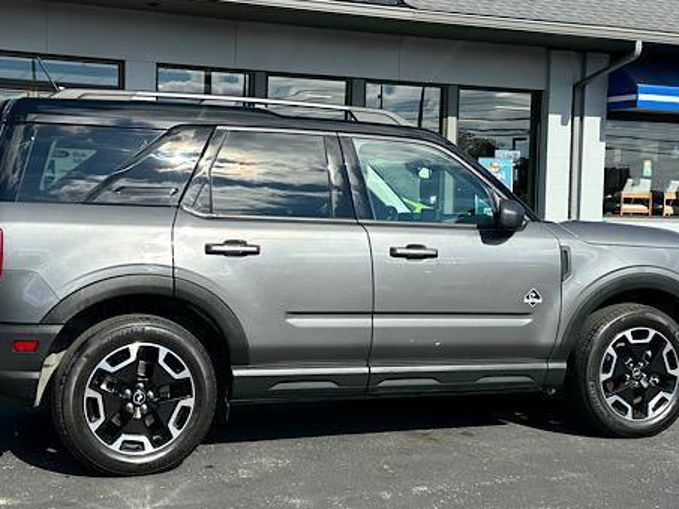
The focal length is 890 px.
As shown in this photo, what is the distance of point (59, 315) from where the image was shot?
14.2 ft

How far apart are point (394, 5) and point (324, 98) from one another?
1.97m

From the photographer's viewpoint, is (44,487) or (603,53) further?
(603,53)

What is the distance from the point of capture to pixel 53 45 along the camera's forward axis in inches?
469

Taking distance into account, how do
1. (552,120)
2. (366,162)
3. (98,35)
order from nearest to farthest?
(366,162) → (98,35) → (552,120)

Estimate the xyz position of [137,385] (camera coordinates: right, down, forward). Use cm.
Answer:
(-103, 67, 451)

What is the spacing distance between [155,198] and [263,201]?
1.90ft

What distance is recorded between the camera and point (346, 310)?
4.82m

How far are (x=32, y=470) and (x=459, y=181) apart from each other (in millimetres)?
2856

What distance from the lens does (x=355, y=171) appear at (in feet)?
16.5

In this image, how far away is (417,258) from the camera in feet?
16.2

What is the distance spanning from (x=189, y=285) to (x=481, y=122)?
34.4 feet

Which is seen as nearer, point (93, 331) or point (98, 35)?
point (93, 331)

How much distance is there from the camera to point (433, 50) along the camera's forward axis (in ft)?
44.9

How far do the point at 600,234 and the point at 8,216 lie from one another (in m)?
3.40

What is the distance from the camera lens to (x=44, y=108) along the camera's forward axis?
4556 millimetres

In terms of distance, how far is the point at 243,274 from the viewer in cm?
462

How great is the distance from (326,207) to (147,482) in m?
1.73

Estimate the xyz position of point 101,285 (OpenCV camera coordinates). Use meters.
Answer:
(-1.19, 0.15, 4.39)

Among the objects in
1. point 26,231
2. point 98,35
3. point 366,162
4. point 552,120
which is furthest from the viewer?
point 552,120

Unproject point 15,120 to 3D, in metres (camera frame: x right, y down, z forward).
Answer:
(-1.65, -0.69, 4.50)

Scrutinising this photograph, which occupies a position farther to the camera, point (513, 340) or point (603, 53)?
point (603, 53)

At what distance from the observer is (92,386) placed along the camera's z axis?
14.5ft
